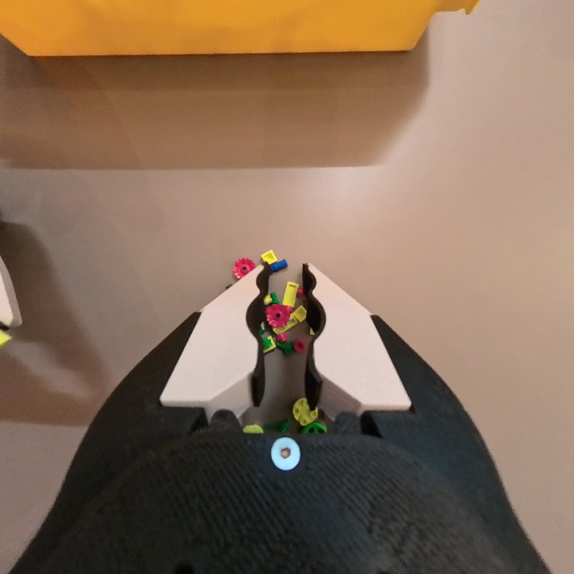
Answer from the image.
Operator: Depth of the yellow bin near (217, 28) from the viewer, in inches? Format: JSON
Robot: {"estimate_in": 5.8}
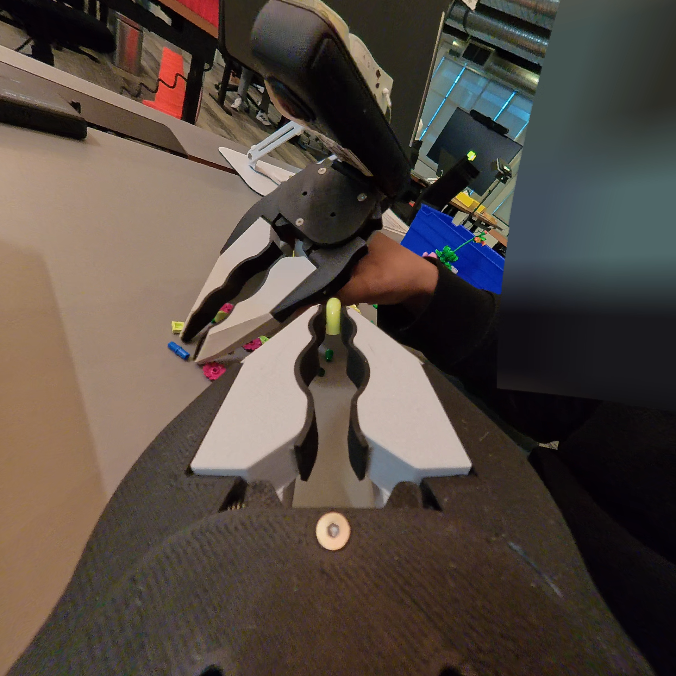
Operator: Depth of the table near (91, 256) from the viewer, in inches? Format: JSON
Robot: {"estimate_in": 8.3}
